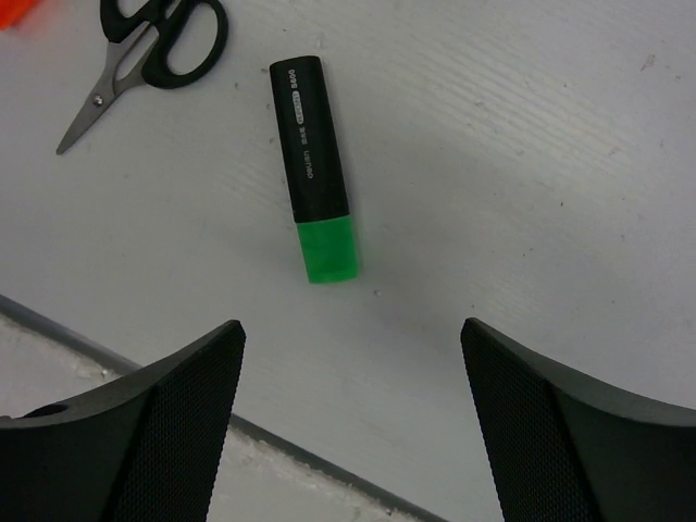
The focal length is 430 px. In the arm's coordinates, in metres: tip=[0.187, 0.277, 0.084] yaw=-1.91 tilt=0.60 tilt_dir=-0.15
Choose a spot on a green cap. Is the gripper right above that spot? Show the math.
Green cap: at (328, 251)
Where the gripper would land: (373, 259)
Gap right in the picture ~ -0.021 m
Gap up in the picture ~ 0.008 m
Picture right, in the arm's axes = (cos(yaw), sin(yaw)) = (cos(-1.91), sin(-1.91)) = (-0.333, -0.943)
Picture up, in the arm's axes = (-sin(yaw), cos(yaw)) = (0.943, -0.333)
Move = gap right * picture right + gap up * picture up = -0.021 * (-0.333, -0.943) + 0.008 * (0.943, -0.333) = (0.015, 0.017) m
Target = tip + move = (0.187, 0.277) + (0.015, 0.017) = (0.202, 0.294) m
Length of the move = sqrt(0.015**2 + 0.017**2) = 0.023 m
Lined up (within 0.02 m)? 0.023 >= 0.02, so no
